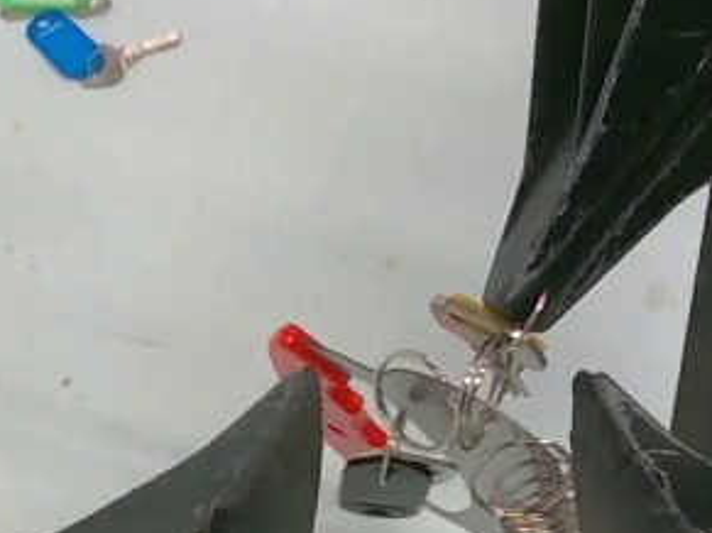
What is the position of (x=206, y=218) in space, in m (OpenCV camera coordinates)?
(-0.067, -0.021, 0.443)

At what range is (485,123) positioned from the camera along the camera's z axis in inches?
18.30

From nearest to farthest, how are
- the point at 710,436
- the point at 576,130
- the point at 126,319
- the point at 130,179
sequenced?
1. the point at 576,130
2. the point at 710,436
3. the point at 126,319
4. the point at 130,179

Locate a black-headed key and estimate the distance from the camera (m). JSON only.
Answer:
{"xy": [380, 485], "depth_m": 0.203}

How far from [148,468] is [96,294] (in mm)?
83

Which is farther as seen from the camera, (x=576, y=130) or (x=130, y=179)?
(x=130, y=179)

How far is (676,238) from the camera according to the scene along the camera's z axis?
0.435 m

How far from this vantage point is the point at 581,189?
0.513 feet

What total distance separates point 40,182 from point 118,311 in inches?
3.07

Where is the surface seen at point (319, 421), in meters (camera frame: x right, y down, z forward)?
(-0.005, 0.024, 0.147)

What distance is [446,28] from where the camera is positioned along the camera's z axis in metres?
0.492

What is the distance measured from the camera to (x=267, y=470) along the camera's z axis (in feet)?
0.357

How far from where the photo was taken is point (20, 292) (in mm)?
428

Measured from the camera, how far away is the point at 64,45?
484mm

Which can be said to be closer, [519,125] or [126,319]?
[126,319]

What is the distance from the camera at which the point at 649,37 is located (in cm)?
13.9

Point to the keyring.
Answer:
[343,409]

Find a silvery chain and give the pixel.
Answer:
(539,524)

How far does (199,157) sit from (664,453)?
0.375 metres

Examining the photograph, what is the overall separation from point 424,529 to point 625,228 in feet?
0.799
